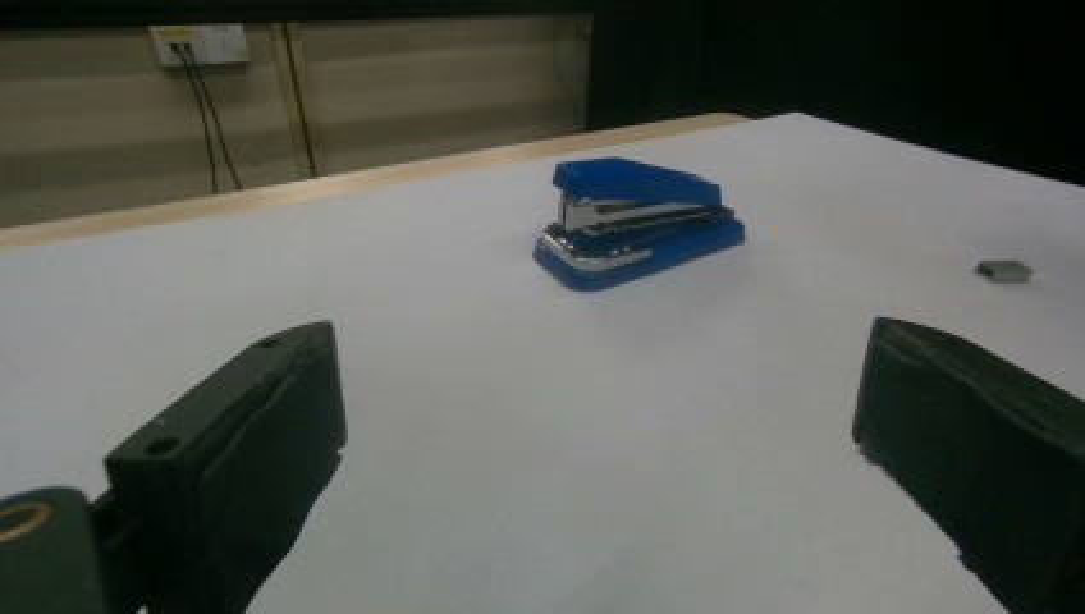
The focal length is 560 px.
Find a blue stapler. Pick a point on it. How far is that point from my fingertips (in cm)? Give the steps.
Where the fingertips would meet: pixel (590, 344), depth ≈ 11.4 cm
Blue stapler: pixel (646, 218), depth ≈ 32.1 cm
Ahead = object depth - fingertip depth = 32.1 - 11.4 = 20.7 cm
Right of the fingertips ≈ 5.0 cm
Down from the fingertips ≈ -5.9 cm
Total distance = √(ahead² + right² + down²) = √(20.7² + 5.0² + (-5.9)²) = 22.1 cm
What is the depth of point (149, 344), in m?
0.251
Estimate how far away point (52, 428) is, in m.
0.207
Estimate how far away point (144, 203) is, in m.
1.210
